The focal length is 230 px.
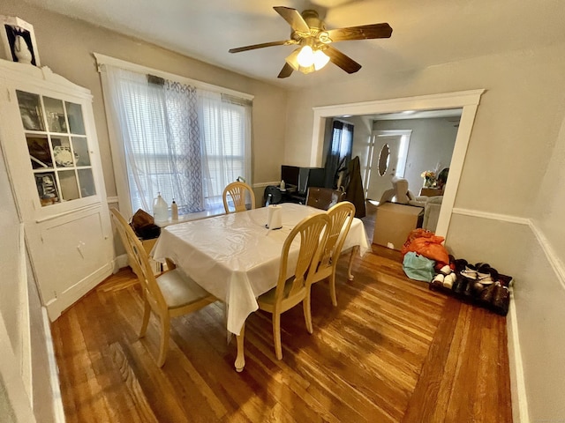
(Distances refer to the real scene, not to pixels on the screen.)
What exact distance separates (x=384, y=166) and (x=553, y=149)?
4216 millimetres

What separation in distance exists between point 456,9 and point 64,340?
3574mm

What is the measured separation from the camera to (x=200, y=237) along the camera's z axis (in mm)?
1618

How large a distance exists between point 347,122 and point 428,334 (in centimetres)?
440

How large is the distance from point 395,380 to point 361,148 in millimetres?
5455

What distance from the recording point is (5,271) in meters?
0.77

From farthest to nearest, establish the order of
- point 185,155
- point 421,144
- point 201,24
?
point 421,144 > point 185,155 > point 201,24

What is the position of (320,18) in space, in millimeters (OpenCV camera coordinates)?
(287, -1480, 1724)

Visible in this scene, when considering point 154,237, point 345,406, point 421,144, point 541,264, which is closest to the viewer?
point 345,406

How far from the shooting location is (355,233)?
2.22 metres

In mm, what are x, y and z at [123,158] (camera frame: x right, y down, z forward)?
(-1633, -547, 2312)

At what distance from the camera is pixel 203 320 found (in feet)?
6.04

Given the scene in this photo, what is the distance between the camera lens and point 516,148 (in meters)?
2.25

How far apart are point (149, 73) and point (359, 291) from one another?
10.3 ft

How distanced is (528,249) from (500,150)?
40.0 inches

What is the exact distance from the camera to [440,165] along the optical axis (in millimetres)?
5492

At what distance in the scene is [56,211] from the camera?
1802mm

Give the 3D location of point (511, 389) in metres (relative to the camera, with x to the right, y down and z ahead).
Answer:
(1.40, 1.09, 1.38)

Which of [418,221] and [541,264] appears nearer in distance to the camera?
[541,264]

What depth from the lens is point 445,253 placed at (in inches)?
102

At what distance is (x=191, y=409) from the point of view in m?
1.21

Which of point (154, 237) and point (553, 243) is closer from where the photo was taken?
point (553, 243)

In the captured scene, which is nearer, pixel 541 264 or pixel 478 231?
pixel 541 264
